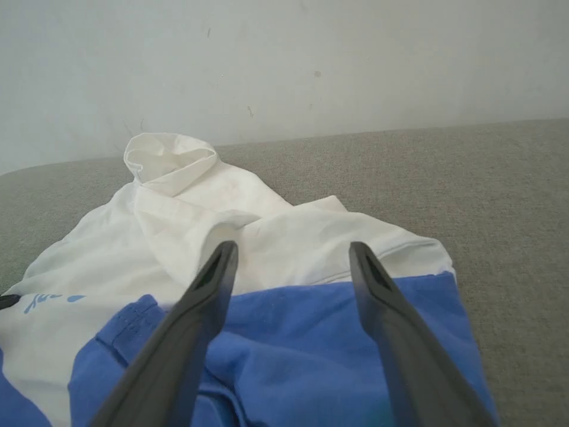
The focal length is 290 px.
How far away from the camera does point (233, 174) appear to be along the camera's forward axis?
0.961 feet

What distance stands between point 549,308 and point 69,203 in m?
0.46

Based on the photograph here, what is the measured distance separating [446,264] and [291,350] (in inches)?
4.11

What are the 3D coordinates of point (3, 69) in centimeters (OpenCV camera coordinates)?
(-53.4, -27.4, 54.0)

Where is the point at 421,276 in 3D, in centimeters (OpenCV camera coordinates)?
(7.8, 3.6, 16.5)

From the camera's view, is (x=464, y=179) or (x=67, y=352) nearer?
(x=67, y=352)

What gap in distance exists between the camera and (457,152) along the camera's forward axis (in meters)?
0.29

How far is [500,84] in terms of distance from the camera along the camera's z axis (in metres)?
0.39

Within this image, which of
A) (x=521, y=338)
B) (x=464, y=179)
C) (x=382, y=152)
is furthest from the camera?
(x=382, y=152)

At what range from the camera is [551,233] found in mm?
191

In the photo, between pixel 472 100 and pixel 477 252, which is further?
pixel 472 100

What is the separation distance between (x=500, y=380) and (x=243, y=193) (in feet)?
0.73

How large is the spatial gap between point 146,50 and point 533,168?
1.766 ft

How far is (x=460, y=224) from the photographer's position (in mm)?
212

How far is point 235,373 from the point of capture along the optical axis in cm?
14.6

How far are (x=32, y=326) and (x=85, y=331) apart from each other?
0.04 m

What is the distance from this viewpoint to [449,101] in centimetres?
42.2

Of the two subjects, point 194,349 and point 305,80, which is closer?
point 194,349

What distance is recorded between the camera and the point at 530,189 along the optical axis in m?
0.23

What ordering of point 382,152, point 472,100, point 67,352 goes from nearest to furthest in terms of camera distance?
point 67,352
point 382,152
point 472,100

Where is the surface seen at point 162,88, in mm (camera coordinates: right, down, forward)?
(-212, -216, 505)

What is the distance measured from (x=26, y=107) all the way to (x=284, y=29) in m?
0.56

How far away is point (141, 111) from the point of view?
0.55m
